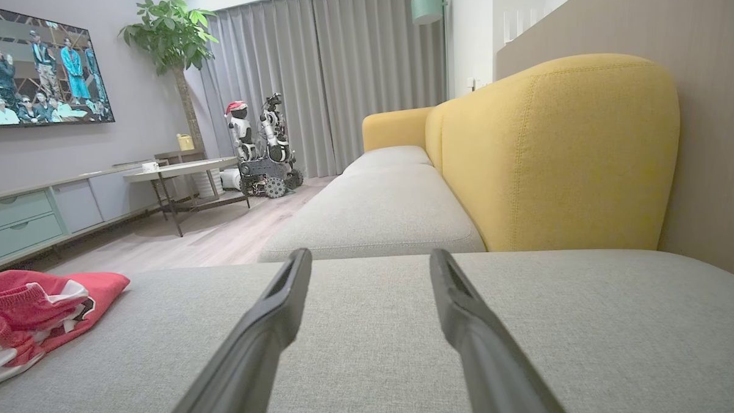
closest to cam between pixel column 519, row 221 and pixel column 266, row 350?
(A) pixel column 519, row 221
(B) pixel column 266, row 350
B
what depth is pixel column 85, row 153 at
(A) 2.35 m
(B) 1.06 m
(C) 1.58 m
A
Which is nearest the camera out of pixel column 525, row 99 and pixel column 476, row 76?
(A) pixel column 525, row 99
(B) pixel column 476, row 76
A
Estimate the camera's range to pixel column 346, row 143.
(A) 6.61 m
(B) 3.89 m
B
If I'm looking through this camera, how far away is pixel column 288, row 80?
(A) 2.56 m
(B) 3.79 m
B
